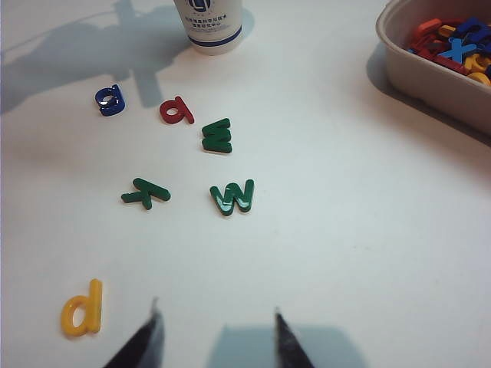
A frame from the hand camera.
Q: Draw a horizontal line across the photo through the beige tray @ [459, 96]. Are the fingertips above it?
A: no
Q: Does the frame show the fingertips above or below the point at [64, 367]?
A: above
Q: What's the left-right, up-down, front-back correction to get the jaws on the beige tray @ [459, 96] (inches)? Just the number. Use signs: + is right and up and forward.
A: [+5.9, +0.2, +7.0]
